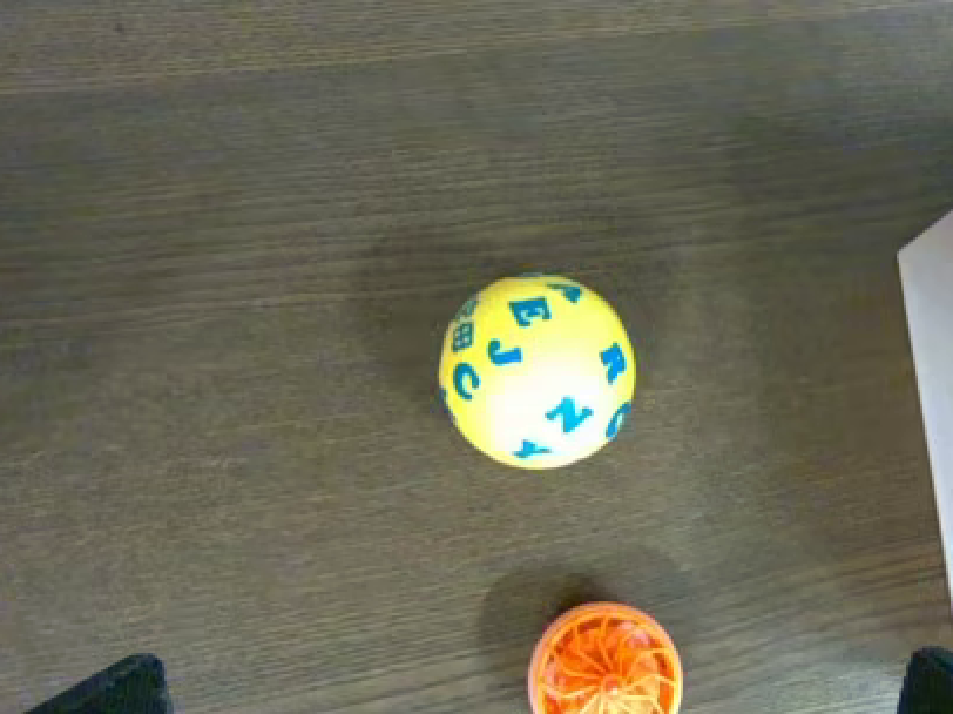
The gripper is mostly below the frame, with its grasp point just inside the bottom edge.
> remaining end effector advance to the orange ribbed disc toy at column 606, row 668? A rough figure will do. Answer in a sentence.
Along where the gripper points, the separation between its tips and the orange ribbed disc toy at column 606, row 668 is 12 centimeters.
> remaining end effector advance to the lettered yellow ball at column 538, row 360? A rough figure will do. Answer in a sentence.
Along where the gripper points, the separation between its tips and the lettered yellow ball at column 538, row 360 is 15 centimeters.
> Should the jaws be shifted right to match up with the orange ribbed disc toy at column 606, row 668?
yep
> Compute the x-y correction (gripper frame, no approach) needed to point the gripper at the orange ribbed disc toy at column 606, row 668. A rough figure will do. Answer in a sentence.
Aligning the claw with the orange ribbed disc toy at column 606, row 668 in the gripper frame takes 2 centimeters right and 11 centimeters down.
